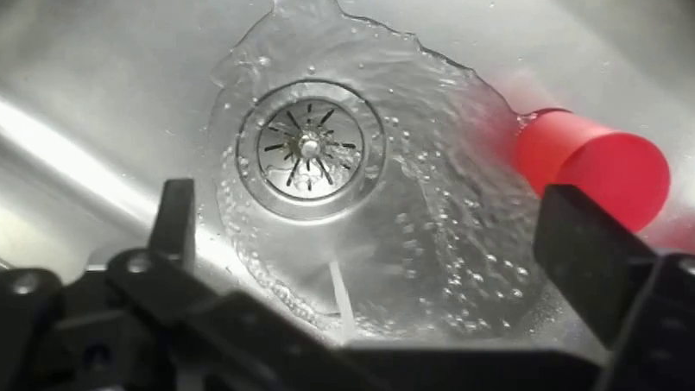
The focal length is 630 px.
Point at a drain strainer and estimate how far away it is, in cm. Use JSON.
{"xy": [310, 152], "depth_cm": 47.8}
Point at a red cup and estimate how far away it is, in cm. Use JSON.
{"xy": [575, 152], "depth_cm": 40.2}
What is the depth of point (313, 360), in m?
0.09
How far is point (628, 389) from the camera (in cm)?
7.8
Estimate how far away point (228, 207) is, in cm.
48.7
